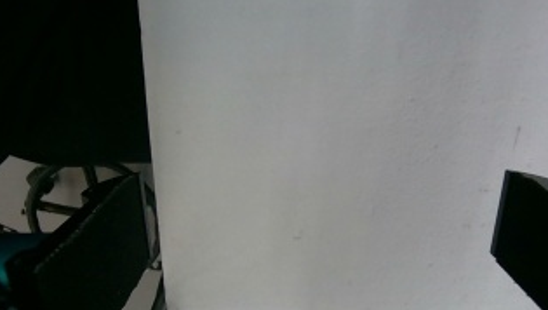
Q: Along the viewing direction, how far away is the spot at pixel (515, 91), in cm?
A: 23.1
Q: What's the spatial distance between the spot at pixel (385, 180) and the spot at pixel (428, 204), in cm?
A: 3.5
Q: I need to know: is the spot at pixel (475, 37) over 10 cm from the camera?
A: yes
Q: What's the camera's distance to the spot at pixel (136, 60), in cm?
A: 32.3
Q: I'd like the distance from the camera to the spot at pixel (484, 244). Give it in cm.
A: 26.1
Q: What's the distance from my viewpoint to the spot at pixel (428, 204), in cm?
A: 25.5
Q: Along the viewing direction, how far away is the spot at pixel (465, 51), in cm?
A: 22.6
